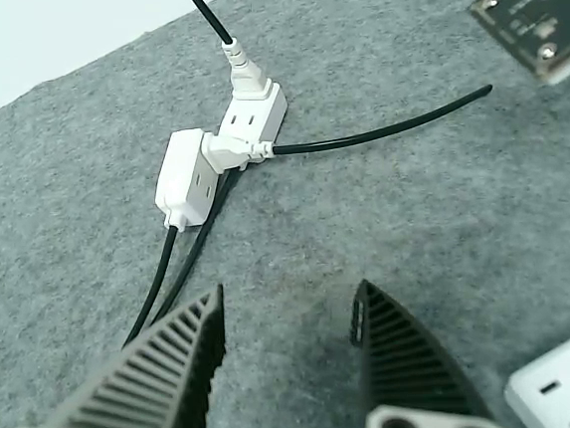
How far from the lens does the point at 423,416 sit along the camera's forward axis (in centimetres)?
7.8

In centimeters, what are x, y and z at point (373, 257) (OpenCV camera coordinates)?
(4.1, 2.0, 21.1)

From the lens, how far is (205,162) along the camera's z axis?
0.805 feet

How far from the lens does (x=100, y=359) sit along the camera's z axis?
219 mm

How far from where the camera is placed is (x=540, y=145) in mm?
222

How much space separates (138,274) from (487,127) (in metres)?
0.202

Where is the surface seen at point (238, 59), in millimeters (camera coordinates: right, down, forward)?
(-26, -86, 250)

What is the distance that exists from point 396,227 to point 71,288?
0.602 feet

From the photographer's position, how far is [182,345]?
0.313ft

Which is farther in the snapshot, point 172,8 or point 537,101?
point 172,8

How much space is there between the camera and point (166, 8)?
15.99 inches

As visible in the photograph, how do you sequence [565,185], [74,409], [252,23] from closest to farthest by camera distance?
1. [74,409]
2. [565,185]
3. [252,23]

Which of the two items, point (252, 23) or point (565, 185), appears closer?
point (565, 185)

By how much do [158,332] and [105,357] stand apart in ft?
0.467

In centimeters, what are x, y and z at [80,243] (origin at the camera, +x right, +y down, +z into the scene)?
(-12.7, 1.8, 27.4)

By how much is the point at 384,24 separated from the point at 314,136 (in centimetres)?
10.9

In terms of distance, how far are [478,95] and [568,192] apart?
7.5 cm

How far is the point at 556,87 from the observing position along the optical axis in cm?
24.1

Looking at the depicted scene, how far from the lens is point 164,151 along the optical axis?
30.4 cm

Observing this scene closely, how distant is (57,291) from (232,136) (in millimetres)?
135

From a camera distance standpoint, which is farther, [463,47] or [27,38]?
[27,38]

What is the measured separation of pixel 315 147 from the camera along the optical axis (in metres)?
0.244

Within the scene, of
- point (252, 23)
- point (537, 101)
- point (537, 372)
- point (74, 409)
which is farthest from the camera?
point (252, 23)
